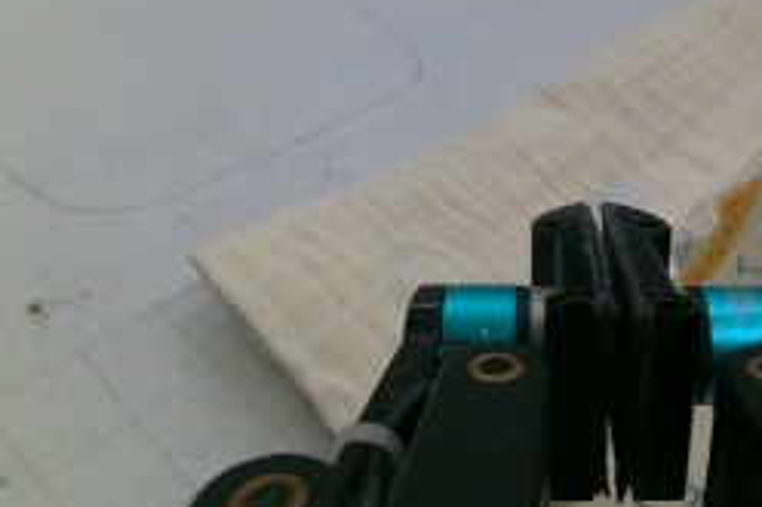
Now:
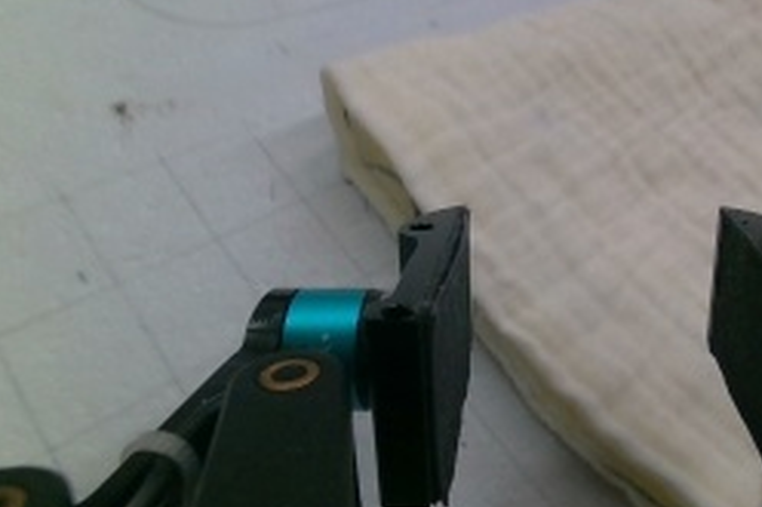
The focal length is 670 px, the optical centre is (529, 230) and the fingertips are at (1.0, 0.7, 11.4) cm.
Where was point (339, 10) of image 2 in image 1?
[239, 175]
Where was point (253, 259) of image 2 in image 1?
[170, 434]
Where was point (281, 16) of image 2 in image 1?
[184, 190]
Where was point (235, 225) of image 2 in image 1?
[151, 404]
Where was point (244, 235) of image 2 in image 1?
[161, 411]
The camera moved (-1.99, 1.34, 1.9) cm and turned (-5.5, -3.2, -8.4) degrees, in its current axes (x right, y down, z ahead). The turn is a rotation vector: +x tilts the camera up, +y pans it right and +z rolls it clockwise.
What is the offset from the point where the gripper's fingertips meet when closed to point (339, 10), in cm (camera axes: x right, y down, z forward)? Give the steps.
Same point in image 1: (239, 175)
Lens distortion: small
Corrected for the turn = (239, 175) rotated by (5.5, 3.2, 8.4) degrees = (294, 73)
Parallax in y = 73 − 10 = 63 px
Pixels from centre = 73 − 230 = -157 px
Depth = (focal length × move down − pixels from centre × move ahead) ÷ parallax = (670 × 1.34 − (-157) × 1.9) ÷ 63 = (897.8 − (-298.3)) ÷ 63 = 1196.1 ÷ 63 = 19.0 cm
Right of the camera = (x − centre x) × depth ÷ focal length = (339 − 529) × 19.0 ÷ 670 = -5.4 cm
Down from the camera = (y − centre y) × depth ÷ focal length = (10 − 230) × 19.0 ÷ 670 = -6.2 cm
From the fingertips = (right, down, depth) − fingertips = (-5.4, -6.2, 19.0) − (1.0, 0.7, 11.4) = (-6.4, -6.9, 7.6) cm
Between the fingers? no
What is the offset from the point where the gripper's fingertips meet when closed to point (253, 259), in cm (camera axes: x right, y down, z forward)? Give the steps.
Same point in image 1: (170, 434)
Lens distortion: small
Corrected for the turn = (170, 434) rotated by (5.5, 3.2, 8.4) degrees = (203, 312)
Parallax in y = 312 − 259 = 53 px
Pixels from centre = 312 − 230 = 82 px
Depth = (focal length × move down − pixels from centre × move ahead) ÷ parallax = (670 × 1.34 − 82 × 1.9) ÷ 53 = (897.8 − 155.8) ÷ 53 = 742 ÷ 53 = 14.0 cm
Right of the camera = (x − centre x) × depth ÷ focal length = (253 − 529) × 14.0 ÷ 670 = -5.8 cm
Down from the camera = (y − centre y) × depth ÷ focal length = (259 − 230) × 14.0 ÷ 670 = 0.6 cm
From the fingertips = (right, down, depth) − fingertips = (-5.8, 0.6, 14.0) − (1.0, 0.7, 11.4) = (-6.8, -0.1, 2.6) cm
Between the fingers? no
